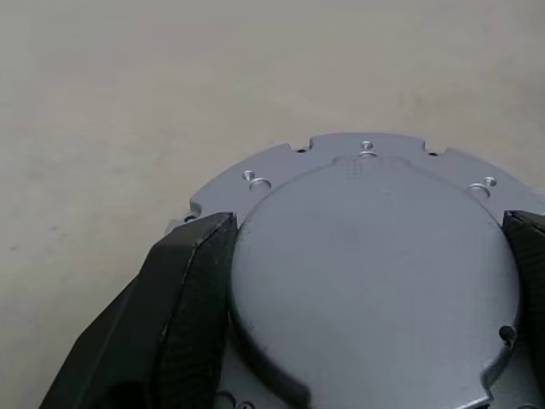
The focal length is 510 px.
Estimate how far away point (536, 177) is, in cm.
14.9
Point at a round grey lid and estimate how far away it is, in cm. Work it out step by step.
Location: (366, 286)
Edges: (232, 278), (519, 304)
Span in pixels = sqrt((519 - 232)^2 + (304 - 278)^2) = 288 px
Actual span ≈ 4.8 cm
Depth = focal length * actual span / span in pixels = 510 * 4.8 / 288 = 8.5 cm
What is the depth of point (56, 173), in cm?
13.7
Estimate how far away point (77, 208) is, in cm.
12.8
